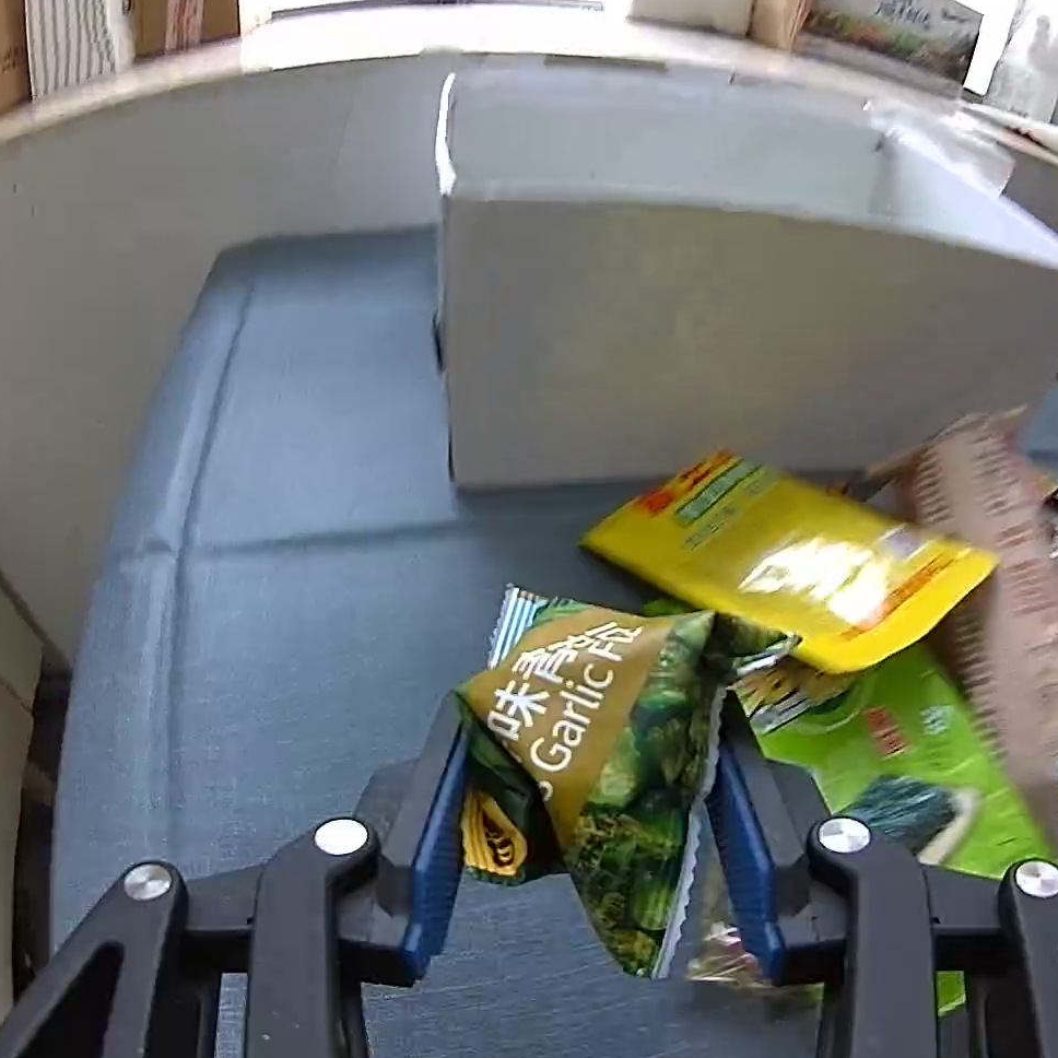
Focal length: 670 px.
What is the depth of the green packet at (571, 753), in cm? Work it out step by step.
Real size ≈ 4.0 cm
Endpoints: (462, 713), (703, 803)
Size in the image = √((703 - 462)² + (803 - 713)²) = 257 px
Distance from the camera = focal length · real size / size in the image = 670 · 4.0 / 257 = 10.4 cm
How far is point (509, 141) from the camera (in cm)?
33.3
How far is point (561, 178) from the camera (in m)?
0.35
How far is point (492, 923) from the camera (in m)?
0.15
